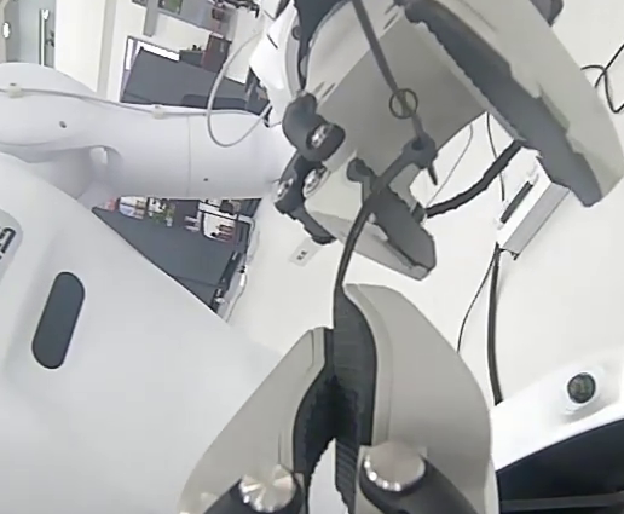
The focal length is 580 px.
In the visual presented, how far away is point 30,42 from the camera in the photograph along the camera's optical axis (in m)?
7.03

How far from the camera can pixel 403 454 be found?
0.09 m

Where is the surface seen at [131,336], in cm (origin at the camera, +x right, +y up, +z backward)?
(-12.3, -5.6, -41.2)

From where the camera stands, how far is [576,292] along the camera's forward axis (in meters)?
1.50

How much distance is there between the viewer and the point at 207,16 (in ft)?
20.23

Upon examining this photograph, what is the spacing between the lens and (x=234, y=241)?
17.900 feet

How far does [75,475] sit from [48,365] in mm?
71

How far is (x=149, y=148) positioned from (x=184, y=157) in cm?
3.2

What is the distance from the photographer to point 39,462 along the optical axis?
0.33 metres

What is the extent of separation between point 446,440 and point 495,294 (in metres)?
1.79

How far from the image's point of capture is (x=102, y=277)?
0.42m

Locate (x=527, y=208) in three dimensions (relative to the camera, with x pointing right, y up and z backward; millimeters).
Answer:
(653, 142, -1724)

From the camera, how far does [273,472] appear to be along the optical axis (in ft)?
0.28

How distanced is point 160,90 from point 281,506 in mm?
5058

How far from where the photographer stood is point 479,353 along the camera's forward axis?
1.76m

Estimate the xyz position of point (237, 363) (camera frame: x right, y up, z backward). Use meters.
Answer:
(-0.055, -0.089, -0.487)
